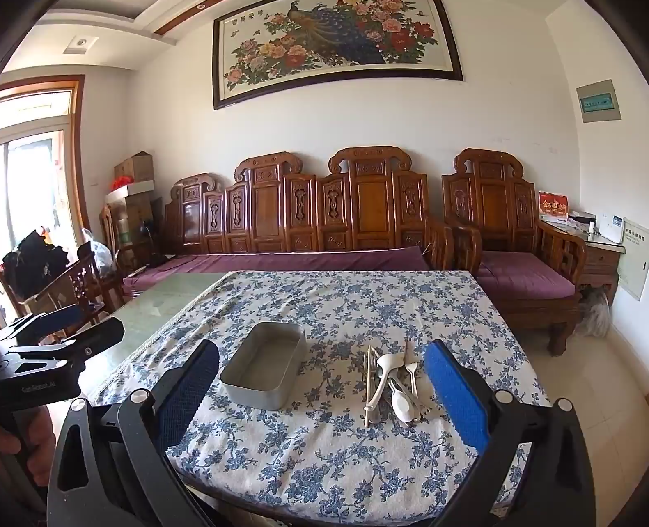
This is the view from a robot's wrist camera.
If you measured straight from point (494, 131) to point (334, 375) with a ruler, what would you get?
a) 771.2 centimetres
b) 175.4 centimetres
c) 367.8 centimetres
b)
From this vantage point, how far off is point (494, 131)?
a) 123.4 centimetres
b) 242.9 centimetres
a)
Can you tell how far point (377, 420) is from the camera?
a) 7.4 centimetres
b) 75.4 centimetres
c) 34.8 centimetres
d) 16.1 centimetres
c)
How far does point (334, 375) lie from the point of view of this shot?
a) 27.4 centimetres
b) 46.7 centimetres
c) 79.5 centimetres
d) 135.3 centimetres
b)
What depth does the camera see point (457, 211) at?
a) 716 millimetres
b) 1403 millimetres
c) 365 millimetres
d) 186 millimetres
b)
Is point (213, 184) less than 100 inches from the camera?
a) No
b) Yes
b)
